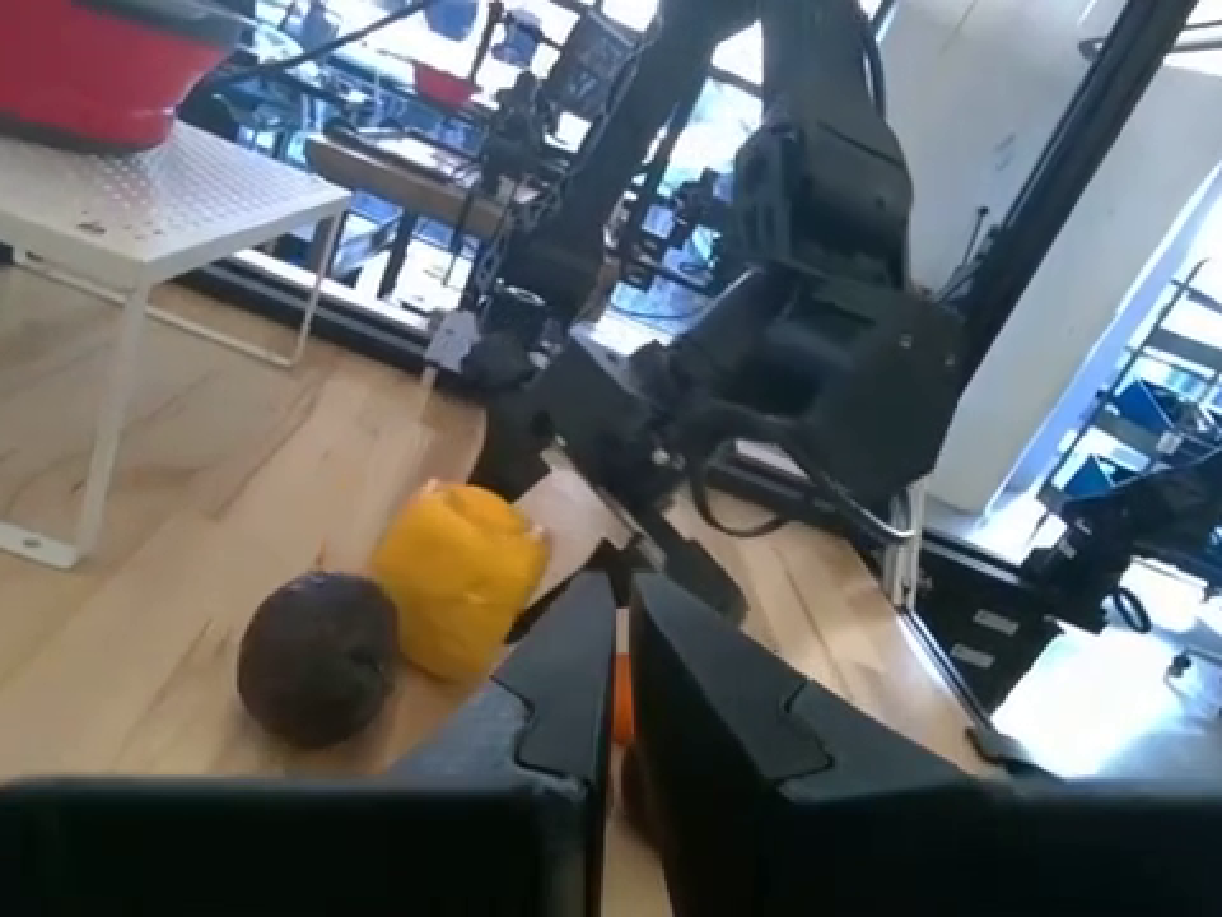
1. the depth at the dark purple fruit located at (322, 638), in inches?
around 11.2 inches
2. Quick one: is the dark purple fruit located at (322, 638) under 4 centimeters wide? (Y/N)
N
